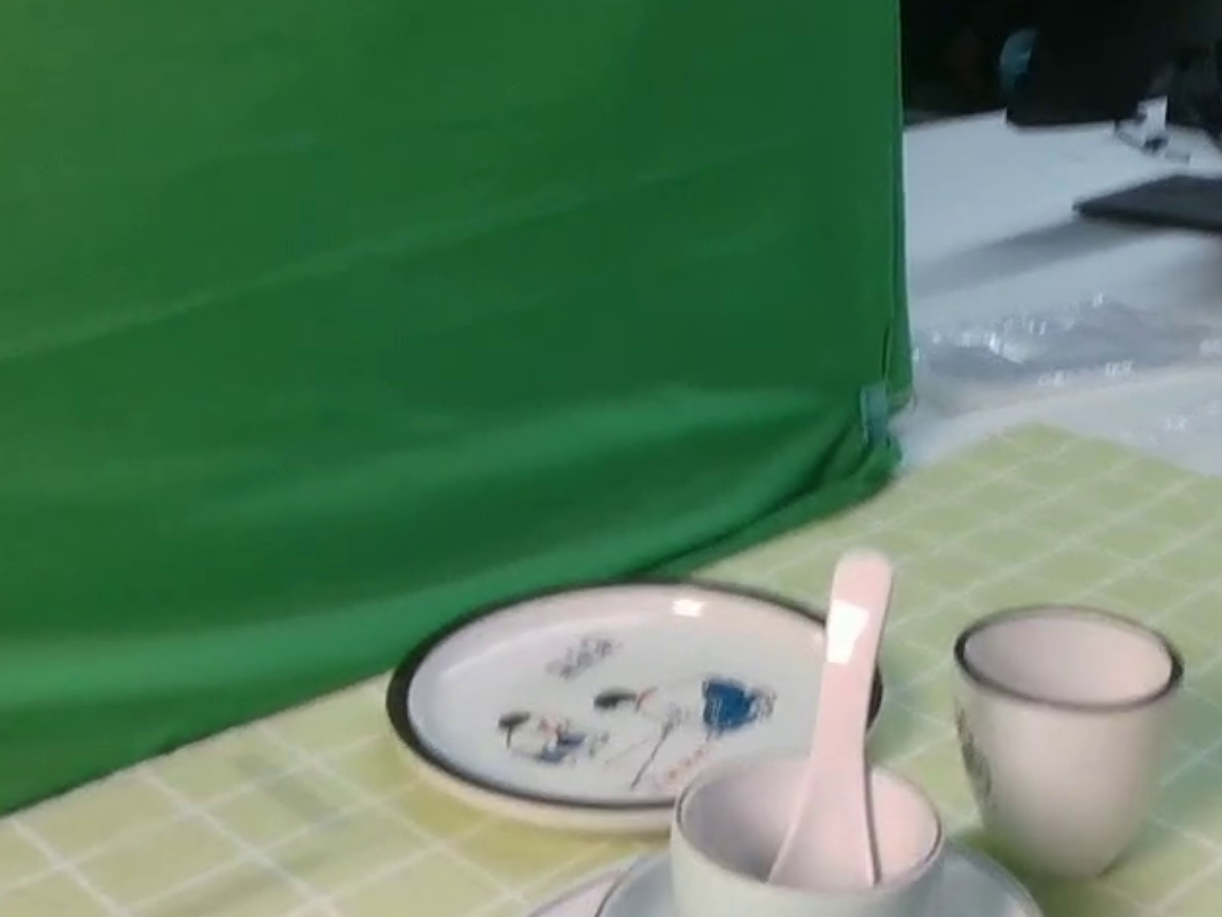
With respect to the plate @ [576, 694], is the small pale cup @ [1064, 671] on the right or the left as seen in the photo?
Right
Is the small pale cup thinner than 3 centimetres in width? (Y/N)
N
